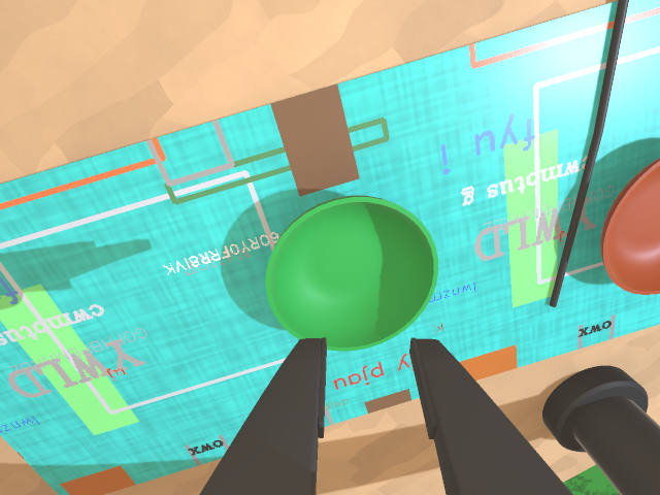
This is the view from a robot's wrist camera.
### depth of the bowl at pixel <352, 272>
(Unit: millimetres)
Somewhere near 265 millimetres.

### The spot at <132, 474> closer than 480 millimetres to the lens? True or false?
true

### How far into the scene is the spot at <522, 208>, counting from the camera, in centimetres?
About 26.7 centimetres.

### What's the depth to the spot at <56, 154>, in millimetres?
I'd say 214 millimetres.

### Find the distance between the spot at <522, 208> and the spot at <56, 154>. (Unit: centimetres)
They're about 29.6 centimetres apart.

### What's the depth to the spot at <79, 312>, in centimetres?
It's roughly 25.4 centimetres from the lens.

